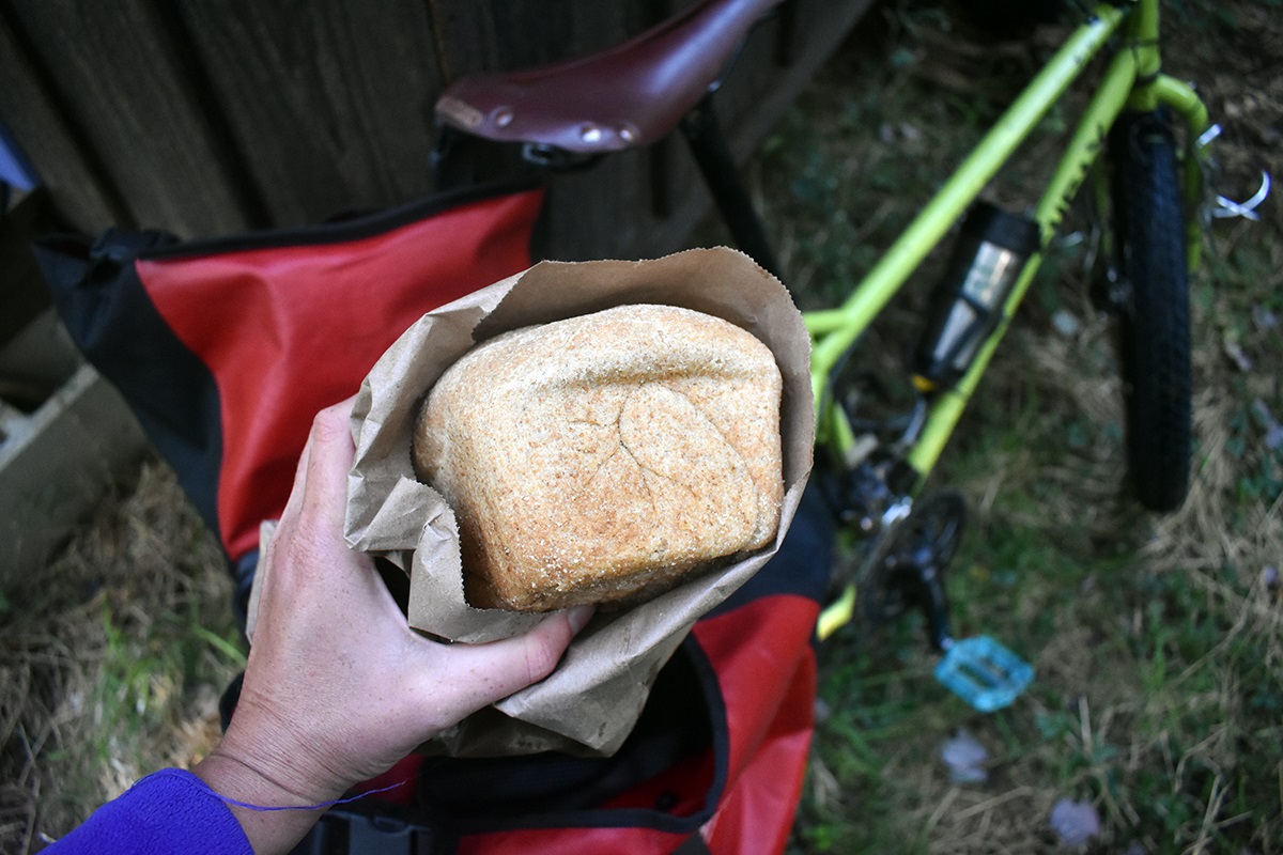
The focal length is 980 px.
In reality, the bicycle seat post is 26 mm wide.
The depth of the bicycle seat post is 725 mm.
